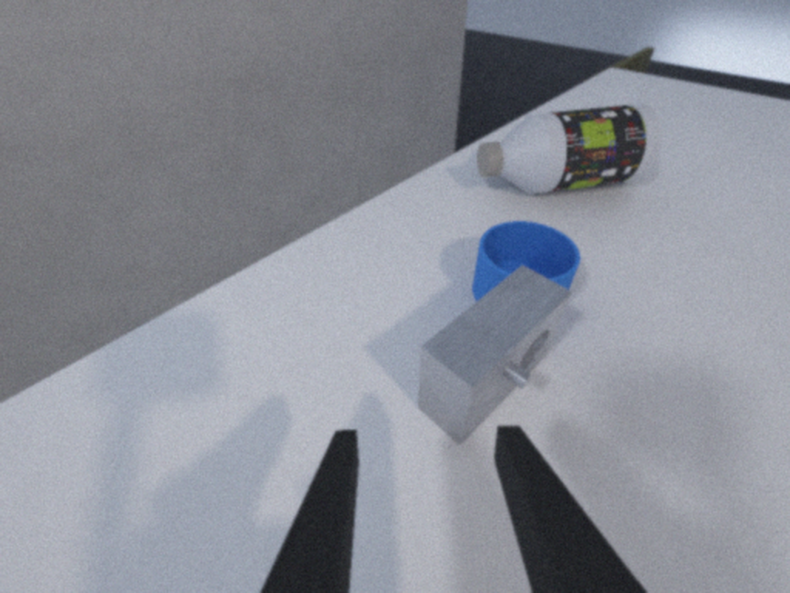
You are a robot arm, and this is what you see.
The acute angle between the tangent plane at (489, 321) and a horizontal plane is 0°.
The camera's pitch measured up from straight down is 45°.
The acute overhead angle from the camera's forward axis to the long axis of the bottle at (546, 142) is 80°.
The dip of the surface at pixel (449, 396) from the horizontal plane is 90°.
